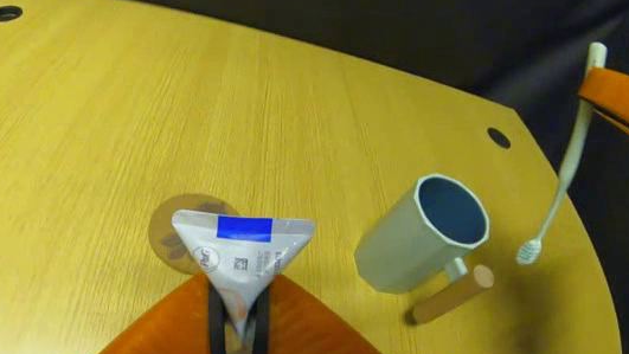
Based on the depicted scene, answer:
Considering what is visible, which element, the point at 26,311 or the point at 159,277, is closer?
the point at 26,311

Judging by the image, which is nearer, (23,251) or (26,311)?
(26,311)

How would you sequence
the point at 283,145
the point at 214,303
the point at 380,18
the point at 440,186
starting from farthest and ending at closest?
the point at 380,18 → the point at 283,145 → the point at 440,186 → the point at 214,303

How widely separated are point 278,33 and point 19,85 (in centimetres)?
42.1

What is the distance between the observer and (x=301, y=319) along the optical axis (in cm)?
11.3

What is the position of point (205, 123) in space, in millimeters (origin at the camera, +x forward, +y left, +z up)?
(407, 121, 67)

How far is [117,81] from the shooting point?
39.3 cm

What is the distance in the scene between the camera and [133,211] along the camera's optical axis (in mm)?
296

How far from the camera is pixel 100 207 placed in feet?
0.926

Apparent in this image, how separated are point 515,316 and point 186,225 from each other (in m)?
0.409

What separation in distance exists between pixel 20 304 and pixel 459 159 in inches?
22.52

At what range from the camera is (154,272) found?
0.269 metres

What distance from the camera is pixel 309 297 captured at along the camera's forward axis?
12.8 cm

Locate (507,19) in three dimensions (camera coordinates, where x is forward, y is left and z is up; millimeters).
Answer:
(582, -374, 306)

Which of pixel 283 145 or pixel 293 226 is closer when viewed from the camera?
pixel 293 226

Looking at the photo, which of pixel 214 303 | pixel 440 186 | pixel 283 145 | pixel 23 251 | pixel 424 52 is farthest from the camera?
pixel 424 52

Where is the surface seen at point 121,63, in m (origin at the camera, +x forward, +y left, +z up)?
(0.418, 0.245, 0.162)

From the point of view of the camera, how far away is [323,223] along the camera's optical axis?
0.374 m

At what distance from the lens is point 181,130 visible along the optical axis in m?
0.384

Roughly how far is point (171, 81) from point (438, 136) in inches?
16.21

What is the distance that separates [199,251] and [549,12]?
0.760 metres

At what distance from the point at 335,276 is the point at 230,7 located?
482mm

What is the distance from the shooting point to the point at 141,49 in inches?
17.91
